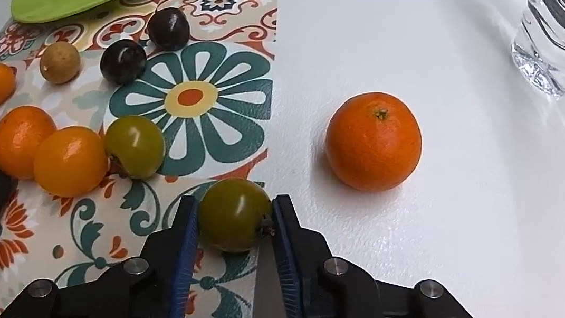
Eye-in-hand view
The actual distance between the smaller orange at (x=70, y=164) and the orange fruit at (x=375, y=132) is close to 5 inches.
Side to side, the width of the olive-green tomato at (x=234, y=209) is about 1 inch.
